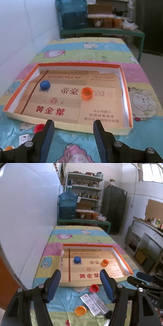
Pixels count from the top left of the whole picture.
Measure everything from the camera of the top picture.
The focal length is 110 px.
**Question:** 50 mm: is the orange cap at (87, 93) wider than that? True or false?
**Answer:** false

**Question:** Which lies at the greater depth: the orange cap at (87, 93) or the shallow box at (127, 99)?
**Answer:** orange cap

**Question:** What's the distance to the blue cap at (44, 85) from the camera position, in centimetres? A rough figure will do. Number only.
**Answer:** 31

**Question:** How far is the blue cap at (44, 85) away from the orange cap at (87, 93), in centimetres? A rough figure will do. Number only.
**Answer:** 12

